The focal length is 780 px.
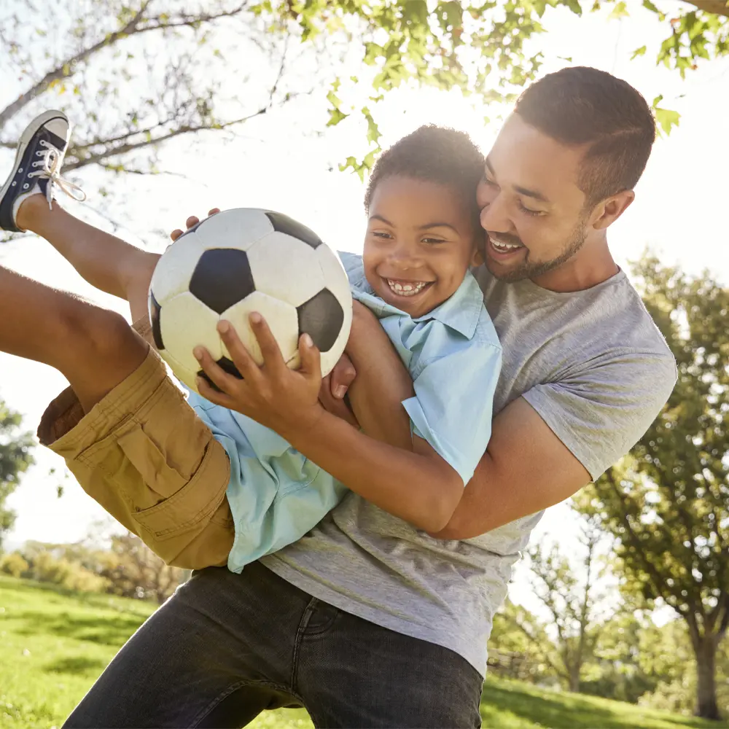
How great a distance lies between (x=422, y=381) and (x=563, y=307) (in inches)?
32.9

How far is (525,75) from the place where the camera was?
6.83 m

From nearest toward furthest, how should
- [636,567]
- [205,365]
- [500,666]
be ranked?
[205,365]
[636,567]
[500,666]

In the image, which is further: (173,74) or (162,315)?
(173,74)

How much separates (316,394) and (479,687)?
125 cm

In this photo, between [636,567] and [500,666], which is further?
[500,666]

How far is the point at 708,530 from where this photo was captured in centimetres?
2145

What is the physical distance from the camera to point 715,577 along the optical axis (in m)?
21.2

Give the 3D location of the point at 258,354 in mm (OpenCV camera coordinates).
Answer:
(-293, -27, 2154)

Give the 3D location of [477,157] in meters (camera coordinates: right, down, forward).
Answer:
(0.49, -0.89, 3.35)

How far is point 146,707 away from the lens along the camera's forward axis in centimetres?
271

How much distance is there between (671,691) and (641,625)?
4.92 metres

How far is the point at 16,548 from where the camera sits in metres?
36.3

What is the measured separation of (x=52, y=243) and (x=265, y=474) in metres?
1.71

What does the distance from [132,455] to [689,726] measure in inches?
667

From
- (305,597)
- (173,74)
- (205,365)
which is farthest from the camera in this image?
(173,74)

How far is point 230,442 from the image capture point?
2.82 metres

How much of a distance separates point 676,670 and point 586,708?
25.3m

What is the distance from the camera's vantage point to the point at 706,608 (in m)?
21.9

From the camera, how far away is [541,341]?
294 cm

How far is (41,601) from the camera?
16078mm

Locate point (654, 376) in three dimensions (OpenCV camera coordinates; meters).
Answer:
(1.09, 0.05, 2.94)

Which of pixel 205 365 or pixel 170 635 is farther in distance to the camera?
pixel 170 635
